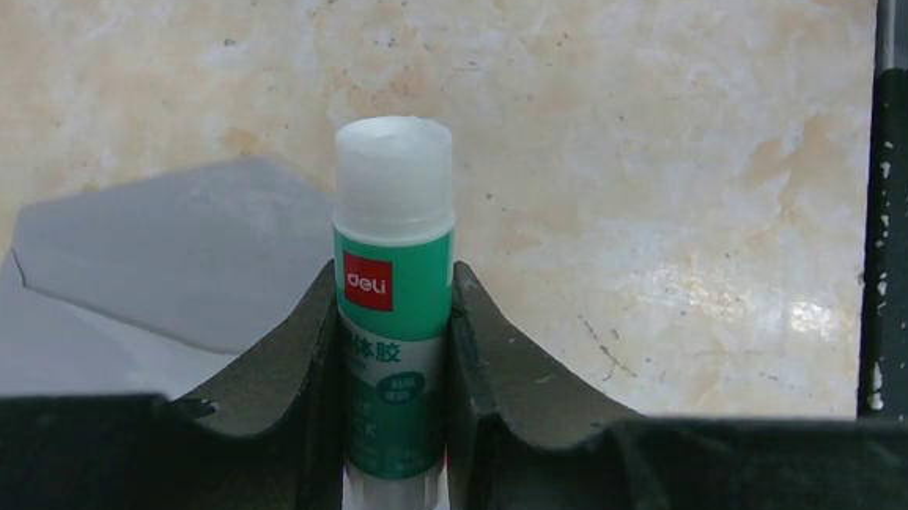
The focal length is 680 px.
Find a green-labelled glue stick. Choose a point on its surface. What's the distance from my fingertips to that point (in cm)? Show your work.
Where the fingertips would meet: pixel (399, 280), depth ≈ 14.9 cm
Green-labelled glue stick: pixel (395, 148), depth ≈ 9.7 cm
Forward = object depth - fingertip depth = 9.7 - 14.9 = -5.2 cm
Right of the fingertips ≈ -0.1 cm
Down from the fingertips ≈ -2.5 cm
Distance = sqrt(forward^2 + right^2 + down^2) = sqrt((-5.2)^2 + (-0.1)^2 + (-2.5)^2) = 5.8 cm
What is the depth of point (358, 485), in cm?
12.3
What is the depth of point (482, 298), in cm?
12.2
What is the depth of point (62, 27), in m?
0.359
